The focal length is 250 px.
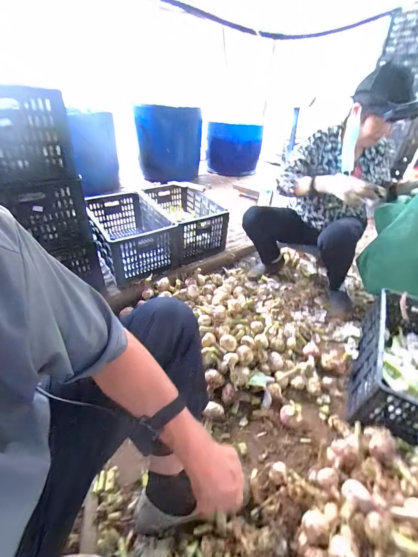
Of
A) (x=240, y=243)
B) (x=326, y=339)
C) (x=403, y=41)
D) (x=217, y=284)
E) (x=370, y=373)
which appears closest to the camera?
(x=370, y=373)

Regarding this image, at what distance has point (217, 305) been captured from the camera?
0.948 metres

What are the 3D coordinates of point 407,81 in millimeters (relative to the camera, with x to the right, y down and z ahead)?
(600, -597, 766)

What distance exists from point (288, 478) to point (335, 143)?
1182mm

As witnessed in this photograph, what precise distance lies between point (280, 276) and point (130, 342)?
1.093 meters

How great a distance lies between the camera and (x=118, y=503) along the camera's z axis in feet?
1.987

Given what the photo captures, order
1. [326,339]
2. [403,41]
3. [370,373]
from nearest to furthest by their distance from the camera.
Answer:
[370,373]
[326,339]
[403,41]

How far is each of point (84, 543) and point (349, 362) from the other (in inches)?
34.68

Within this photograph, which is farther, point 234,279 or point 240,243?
point 240,243

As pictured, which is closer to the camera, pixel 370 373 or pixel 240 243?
pixel 370 373

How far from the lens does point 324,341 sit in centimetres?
101.7

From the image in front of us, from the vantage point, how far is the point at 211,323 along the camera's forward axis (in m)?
0.885

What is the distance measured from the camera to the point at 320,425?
30.14 inches

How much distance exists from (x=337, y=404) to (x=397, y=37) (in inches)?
91.65

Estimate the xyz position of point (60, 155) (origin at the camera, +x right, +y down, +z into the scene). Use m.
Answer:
(-0.436, -0.363, 0.745)

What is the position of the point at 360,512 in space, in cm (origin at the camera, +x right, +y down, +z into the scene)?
(31.2, 48.3, 52.3)

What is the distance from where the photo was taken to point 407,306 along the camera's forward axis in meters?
0.914

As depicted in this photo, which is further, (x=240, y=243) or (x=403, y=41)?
(x=403, y=41)

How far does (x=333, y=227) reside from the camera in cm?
101.5

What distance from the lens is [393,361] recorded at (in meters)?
0.861

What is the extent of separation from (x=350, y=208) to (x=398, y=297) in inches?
17.53

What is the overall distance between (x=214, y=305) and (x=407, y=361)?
2.209 feet

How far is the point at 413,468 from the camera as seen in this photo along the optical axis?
0.616 metres
